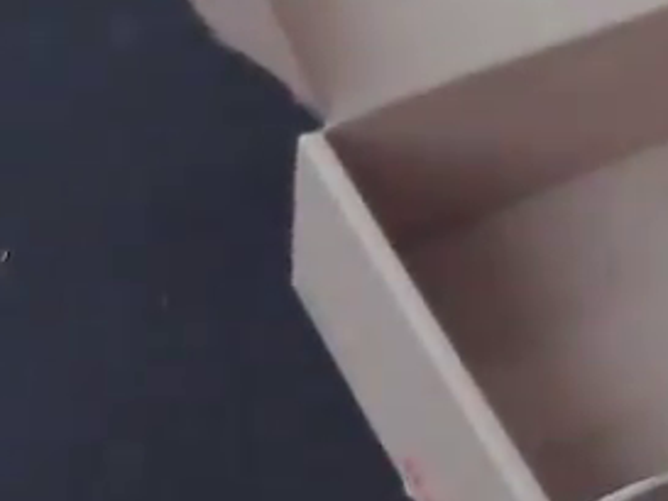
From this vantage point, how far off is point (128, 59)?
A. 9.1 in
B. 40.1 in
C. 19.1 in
C
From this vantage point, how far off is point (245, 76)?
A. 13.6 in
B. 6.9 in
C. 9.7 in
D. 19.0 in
D
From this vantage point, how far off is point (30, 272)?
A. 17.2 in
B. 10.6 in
A
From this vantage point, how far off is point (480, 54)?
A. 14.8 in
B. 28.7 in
A
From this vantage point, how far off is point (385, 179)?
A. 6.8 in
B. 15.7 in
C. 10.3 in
B
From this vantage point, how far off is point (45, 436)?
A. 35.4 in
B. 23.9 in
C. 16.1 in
C
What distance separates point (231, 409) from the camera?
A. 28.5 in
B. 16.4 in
B
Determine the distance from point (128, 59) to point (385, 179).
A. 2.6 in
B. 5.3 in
B
